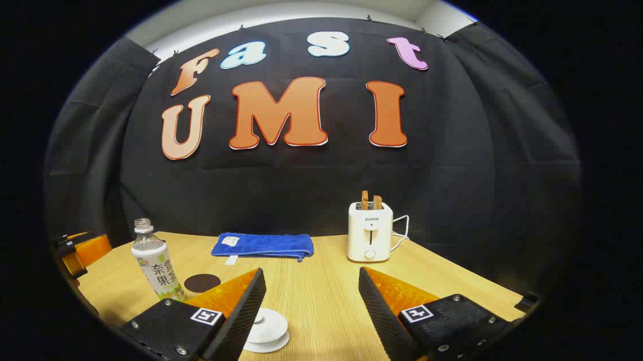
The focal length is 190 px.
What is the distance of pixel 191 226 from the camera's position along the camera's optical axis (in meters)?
0.616

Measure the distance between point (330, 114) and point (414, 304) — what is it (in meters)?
0.688

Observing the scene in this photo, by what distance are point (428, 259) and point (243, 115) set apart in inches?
32.72

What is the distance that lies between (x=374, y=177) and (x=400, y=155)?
0.152 meters

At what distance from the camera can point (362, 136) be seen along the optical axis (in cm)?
67.1

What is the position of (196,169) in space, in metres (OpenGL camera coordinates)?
(-0.510, 0.061, -0.628)

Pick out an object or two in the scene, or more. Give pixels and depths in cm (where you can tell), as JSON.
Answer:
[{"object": "white lidded teacup", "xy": [268, 327], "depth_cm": 13.9}, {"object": "white toaster", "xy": [370, 238], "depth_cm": 44.4}, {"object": "coaster", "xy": [201, 282], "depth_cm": 29.2}, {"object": "bottle", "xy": [158, 263]}, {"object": "folded blue towel", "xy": [264, 245], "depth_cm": 52.3}]

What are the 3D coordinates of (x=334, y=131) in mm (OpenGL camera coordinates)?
(52, 206, -663)

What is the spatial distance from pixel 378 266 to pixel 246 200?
53.4 centimetres

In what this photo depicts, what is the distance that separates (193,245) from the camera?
1.713 ft

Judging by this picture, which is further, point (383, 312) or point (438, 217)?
point (438, 217)

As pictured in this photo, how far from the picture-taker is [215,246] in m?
0.516

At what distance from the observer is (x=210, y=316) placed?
0.051 metres

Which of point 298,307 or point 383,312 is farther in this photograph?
point 298,307

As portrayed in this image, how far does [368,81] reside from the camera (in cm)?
64.8

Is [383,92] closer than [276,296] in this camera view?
No

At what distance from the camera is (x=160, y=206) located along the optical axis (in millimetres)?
552

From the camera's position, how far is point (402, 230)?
2.317 feet
